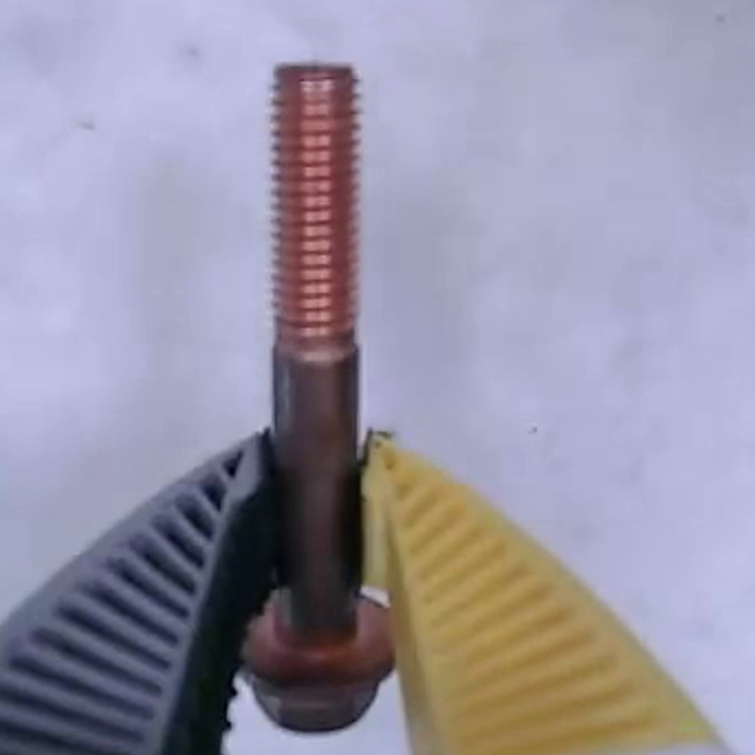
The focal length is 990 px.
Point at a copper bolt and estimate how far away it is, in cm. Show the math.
Position in the image: (320, 659)
Edge pixels: (318, 64), (318, 729)
Size in pixels = 729 - 64 = 665 px
Physical size ~ 8.2 cm
Distance = focal length * physical size / size in pixels = 990 * 8.2 / 665 = 12.2 cm
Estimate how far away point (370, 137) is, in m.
0.151
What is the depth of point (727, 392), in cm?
17.7
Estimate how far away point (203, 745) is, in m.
0.088
